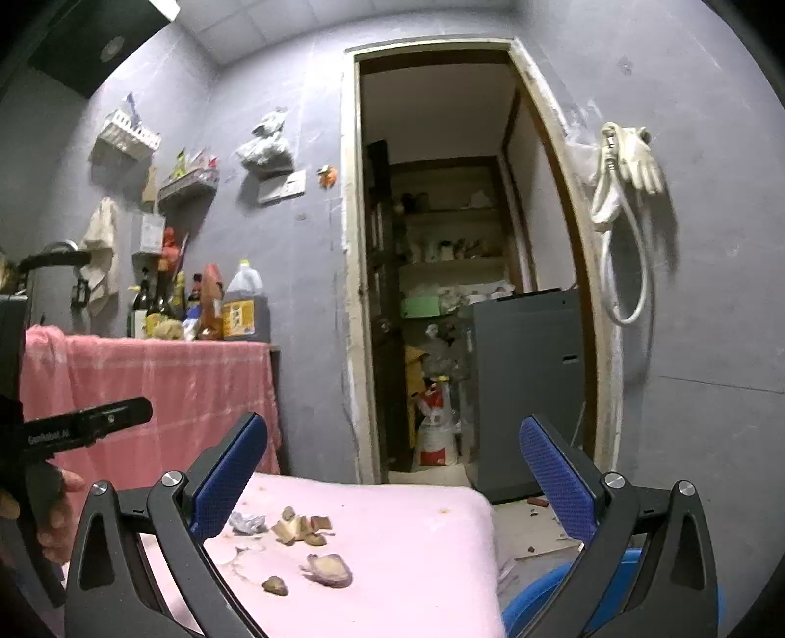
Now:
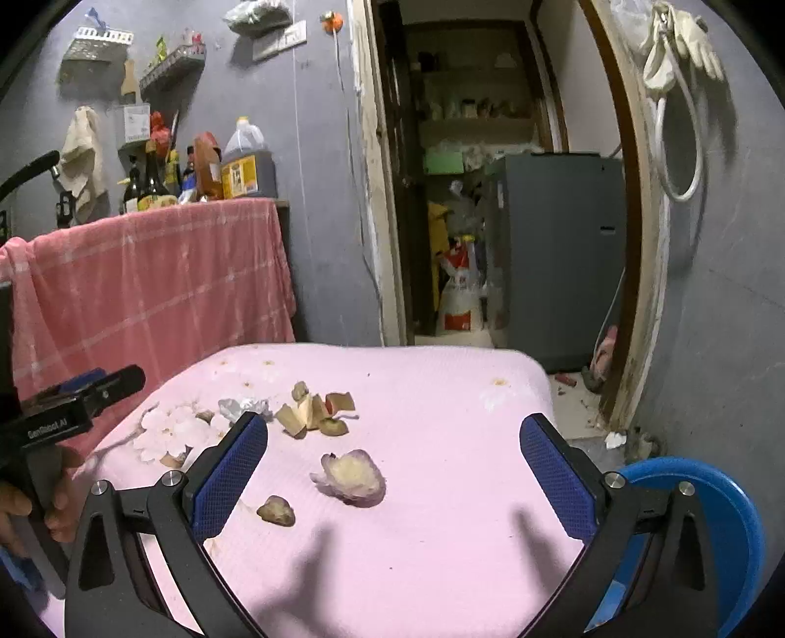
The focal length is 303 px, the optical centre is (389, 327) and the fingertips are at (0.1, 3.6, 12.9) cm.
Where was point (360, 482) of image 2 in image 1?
[335, 573]
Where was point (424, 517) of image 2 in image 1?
[381, 595]
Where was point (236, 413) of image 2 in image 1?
[239, 523]
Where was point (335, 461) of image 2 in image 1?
[317, 559]
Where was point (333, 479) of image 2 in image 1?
[316, 569]
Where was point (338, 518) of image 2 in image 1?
[319, 594]
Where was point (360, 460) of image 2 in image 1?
[335, 560]
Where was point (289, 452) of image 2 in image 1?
[282, 552]
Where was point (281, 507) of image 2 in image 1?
[279, 583]
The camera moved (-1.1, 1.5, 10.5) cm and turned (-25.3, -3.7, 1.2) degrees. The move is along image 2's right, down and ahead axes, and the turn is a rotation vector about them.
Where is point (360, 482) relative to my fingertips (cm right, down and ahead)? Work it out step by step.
Same point in image 1: (335, 573)
Lens distortion: too large to triangulate
Estimated depth ≈ 17.1 cm
Right of the camera ≈ -1.8 cm
Down from the camera ≈ 9.7 cm
From the fingertips = (right, down, depth) − fingertips = (-1.8, 9.7, 17.1) − (0.1, 3.6, 12.9) = (-1.9, 6.1, 4.2) cm
Is that point where the fingertips would close? no
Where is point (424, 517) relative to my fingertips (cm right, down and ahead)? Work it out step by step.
Same point in image 1: (381, 595)
Lens distortion: too large to triangulate
Estimated depth ≈ 14.9 cm
Right of the camera ≈ 2.0 cm
Down from the camera ≈ 10.9 cm
From the fingertips = (right, down, depth) − fingertips = (2.0, 10.9, 14.9) − (0.1, 3.6, 12.9) = (1.9, 7.3, 2.0) cm
Is that point where the fingertips would close? no
